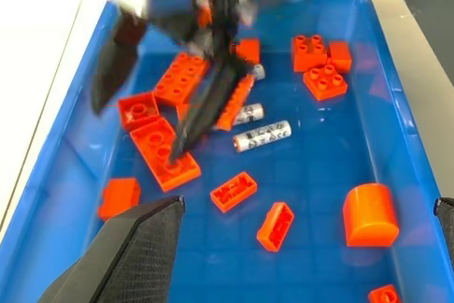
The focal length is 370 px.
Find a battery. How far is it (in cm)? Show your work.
Location: (250, 139)
Edges: (234, 144), (290, 127)
Apparent size = √((290 - 234)² + (144 - 127)²) = 59 px
Actual size ≈ 4.7 cm
Distance from the camera = focal length · actual size / apparent size = 370 · 4.7 / 59 = 29.5 cm
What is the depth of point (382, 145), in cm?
26.9
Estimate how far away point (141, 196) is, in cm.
26.2
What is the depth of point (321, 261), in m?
0.240
